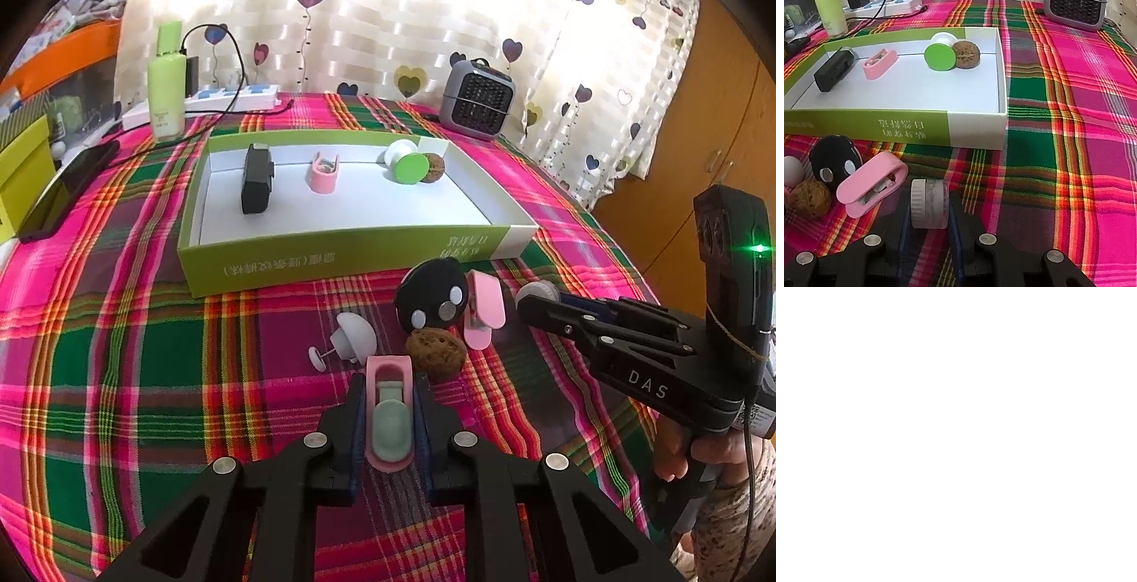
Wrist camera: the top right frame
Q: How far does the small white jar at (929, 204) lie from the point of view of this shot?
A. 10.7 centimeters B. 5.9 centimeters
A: A
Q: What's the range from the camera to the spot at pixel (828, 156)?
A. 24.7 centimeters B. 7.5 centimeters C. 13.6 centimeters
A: C
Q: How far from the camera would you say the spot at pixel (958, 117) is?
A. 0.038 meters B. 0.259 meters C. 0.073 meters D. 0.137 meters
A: D
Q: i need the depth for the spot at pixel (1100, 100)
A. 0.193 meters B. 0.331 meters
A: A
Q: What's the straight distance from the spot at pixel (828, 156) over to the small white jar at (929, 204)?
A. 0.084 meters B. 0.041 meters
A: A
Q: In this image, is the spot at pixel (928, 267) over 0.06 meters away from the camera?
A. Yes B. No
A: A
